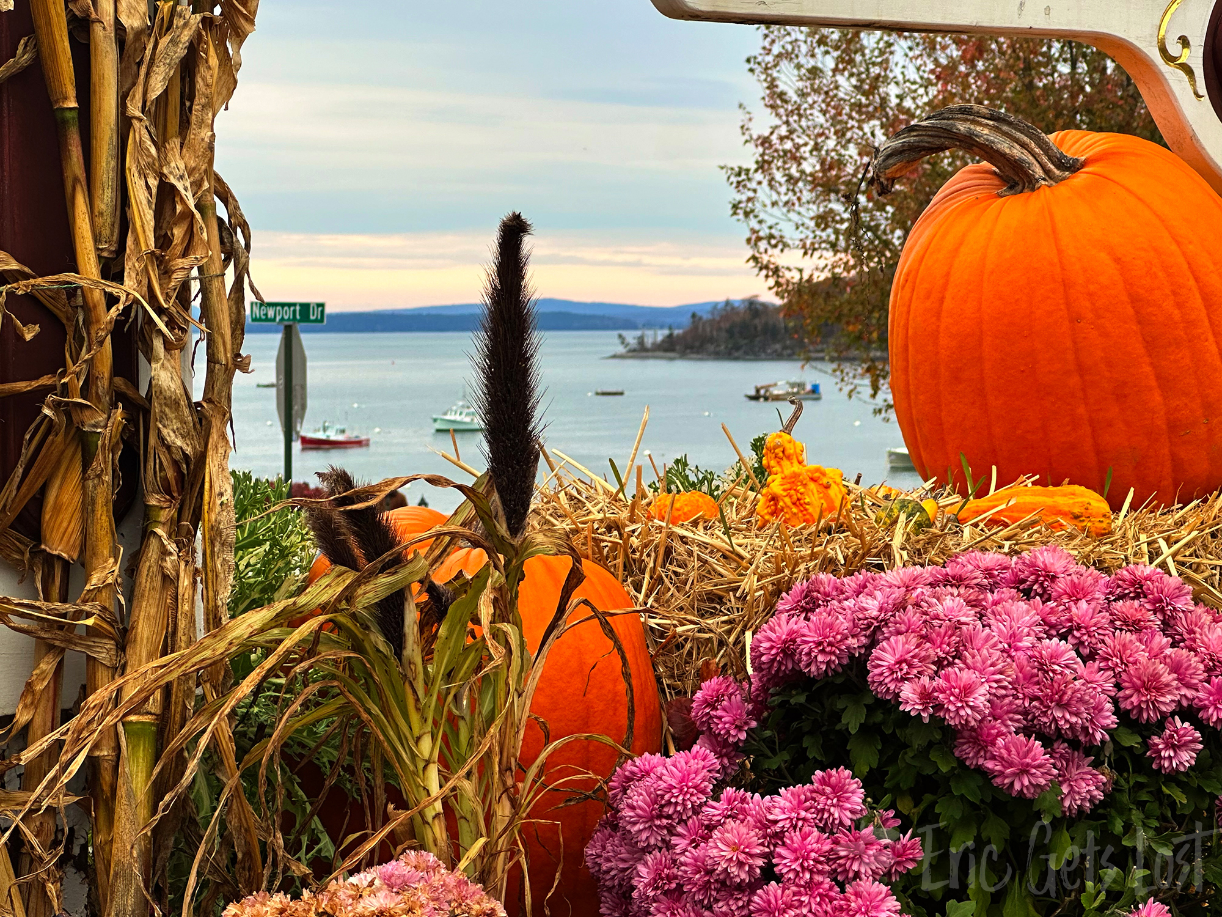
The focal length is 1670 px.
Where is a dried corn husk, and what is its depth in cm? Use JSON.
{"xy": [65, 505], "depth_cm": 192.9}
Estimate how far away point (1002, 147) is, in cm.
278.2
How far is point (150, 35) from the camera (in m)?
1.959
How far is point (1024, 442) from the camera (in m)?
2.778
